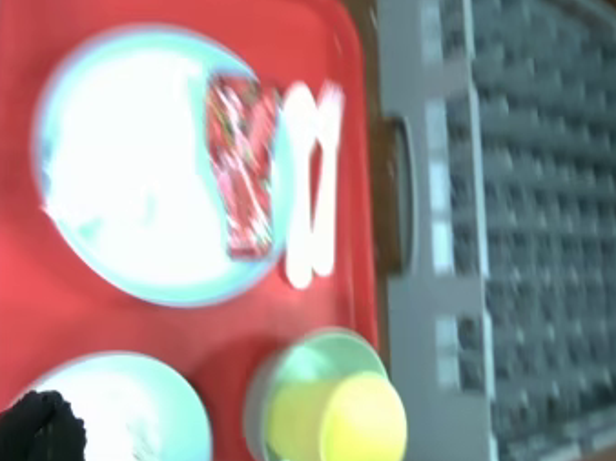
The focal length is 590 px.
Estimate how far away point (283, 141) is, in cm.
45.8
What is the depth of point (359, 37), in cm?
55.9
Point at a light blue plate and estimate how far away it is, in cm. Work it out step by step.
Position in the image: (146, 239)
Edges: (164, 26), (164, 303)
Span in pixels = 303 - 26 = 277 px
True span ~ 18.4 cm
Depth = focal length * true span / span in pixels = 590 * 18.4 / 277 = 39.2 cm
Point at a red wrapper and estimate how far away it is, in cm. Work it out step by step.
Position in the image: (243, 102)
Edges: (243, 77), (243, 257)
Span in pixels = 257 - 77 = 180 px
True span ~ 13.1 cm
Depth = focal length * true span / span in pixels = 590 * 13.1 / 180 = 42.9 cm
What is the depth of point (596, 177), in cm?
74.1
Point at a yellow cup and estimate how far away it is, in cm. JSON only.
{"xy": [359, 414], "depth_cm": 42.6}
